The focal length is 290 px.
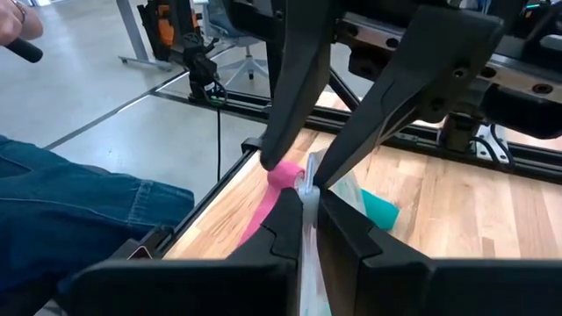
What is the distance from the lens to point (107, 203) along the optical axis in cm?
46.7

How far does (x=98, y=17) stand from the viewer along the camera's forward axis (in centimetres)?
471.4

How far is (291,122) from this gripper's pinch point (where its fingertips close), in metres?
0.033

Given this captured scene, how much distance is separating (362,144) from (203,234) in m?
0.391

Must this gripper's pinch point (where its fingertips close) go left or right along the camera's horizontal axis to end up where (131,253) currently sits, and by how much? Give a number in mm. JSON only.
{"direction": "left", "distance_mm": 201}

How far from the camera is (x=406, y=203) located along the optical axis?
0.473m

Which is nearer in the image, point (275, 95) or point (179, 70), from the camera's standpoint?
point (275, 95)

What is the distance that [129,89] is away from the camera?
8.563 ft

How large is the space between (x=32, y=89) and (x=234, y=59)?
77.17 inches

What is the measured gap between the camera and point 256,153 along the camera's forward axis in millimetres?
603

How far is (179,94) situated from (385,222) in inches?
93.98

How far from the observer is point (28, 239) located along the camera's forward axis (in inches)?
15.90

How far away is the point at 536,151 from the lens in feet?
1.709

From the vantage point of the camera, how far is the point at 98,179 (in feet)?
1.627

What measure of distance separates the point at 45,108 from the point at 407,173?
294.9 centimetres

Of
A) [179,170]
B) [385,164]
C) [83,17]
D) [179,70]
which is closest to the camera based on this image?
[385,164]

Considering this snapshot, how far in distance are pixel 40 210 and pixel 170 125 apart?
176.6 centimetres

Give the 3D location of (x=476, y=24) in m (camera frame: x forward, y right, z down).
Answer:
(0.096, 0.068, -0.045)

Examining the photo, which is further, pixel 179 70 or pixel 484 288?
pixel 179 70

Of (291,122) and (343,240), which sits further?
(291,122)

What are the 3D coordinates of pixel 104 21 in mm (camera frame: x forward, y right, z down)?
(4499, -2804, -2157)

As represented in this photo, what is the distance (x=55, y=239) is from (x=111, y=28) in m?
4.805

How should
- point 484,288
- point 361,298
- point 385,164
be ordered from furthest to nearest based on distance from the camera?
point 385,164 > point 361,298 > point 484,288

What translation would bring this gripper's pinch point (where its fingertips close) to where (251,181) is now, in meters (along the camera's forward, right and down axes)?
(0.430, -0.063, 0.029)

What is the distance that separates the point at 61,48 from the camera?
3658 millimetres

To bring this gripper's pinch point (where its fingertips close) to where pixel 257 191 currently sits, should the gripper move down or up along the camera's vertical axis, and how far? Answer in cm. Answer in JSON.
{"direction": "down", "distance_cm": 4.6}

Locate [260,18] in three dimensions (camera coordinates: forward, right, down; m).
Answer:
(0.179, -0.012, -0.087)
